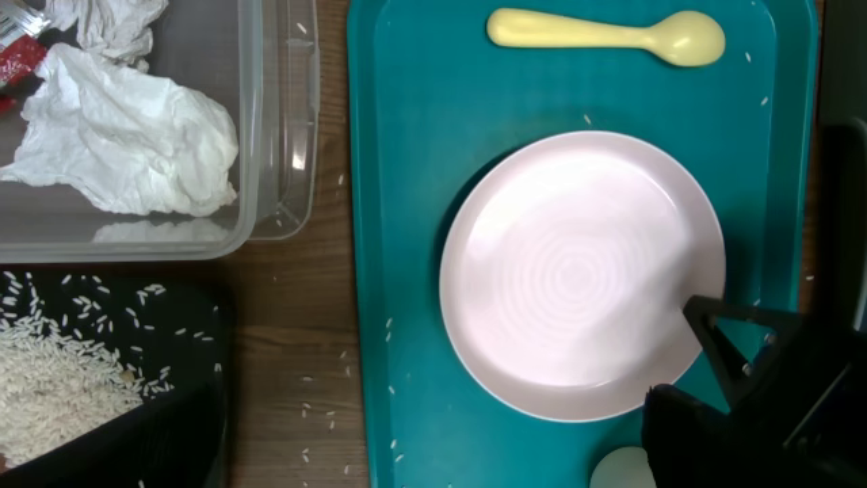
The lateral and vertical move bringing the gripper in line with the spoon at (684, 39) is 0.159 m right and 0.067 m up.
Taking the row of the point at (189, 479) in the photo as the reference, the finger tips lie above it.
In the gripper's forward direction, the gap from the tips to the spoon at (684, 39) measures 0.236 m.
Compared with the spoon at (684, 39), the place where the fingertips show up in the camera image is lower.
